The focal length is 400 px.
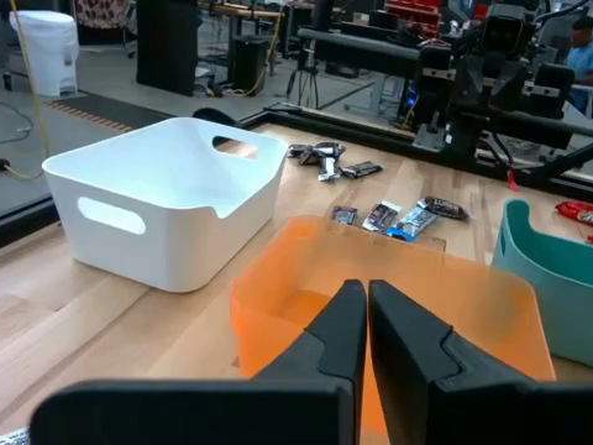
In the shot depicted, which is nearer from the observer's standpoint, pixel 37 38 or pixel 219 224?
pixel 219 224

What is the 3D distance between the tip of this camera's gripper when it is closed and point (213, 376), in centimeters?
18.5

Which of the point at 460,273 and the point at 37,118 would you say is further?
the point at 37,118

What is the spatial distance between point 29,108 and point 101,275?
12.142ft

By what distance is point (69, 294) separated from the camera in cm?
31.0

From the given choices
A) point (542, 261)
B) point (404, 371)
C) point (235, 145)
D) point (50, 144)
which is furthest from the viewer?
point (50, 144)

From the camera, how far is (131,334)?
283mm

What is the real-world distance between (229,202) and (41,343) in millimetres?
237

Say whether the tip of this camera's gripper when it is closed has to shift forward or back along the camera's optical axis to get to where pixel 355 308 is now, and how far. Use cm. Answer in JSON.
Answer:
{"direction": "back", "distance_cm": 2.4}

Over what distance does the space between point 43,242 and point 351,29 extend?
1.09m

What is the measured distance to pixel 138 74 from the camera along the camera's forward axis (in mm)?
4368

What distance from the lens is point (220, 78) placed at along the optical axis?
15.605 ft

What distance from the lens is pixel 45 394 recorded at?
0.24 meters

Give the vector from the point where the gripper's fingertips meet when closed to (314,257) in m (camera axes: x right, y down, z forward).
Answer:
(-0.004, 0.009, 0.226)

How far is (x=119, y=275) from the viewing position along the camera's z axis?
335mm

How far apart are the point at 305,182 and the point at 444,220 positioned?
19.0 cm

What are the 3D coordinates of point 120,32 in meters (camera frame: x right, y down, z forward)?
(-2.425, -2.630, 5.762)

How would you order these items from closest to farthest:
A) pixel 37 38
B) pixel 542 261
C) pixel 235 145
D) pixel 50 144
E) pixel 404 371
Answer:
pixel 404 371
pixel 542 261
pixel 235 145
pixel 50 144
pixel 37 38

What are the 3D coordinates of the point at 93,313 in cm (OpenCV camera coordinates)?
(-14.4, 6.5, 29.6)

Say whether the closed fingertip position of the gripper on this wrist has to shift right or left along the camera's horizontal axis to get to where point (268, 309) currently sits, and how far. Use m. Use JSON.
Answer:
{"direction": "left", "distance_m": 0.040}

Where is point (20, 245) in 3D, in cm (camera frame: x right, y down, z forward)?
(-23.2, 1.9, 35.6)

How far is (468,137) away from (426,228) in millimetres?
273

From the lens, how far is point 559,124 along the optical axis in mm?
887

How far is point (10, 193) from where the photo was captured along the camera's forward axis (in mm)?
2163

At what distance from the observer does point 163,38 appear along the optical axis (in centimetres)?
410.5

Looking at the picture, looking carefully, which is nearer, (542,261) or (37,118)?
(542,261)

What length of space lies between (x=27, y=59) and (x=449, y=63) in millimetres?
3729
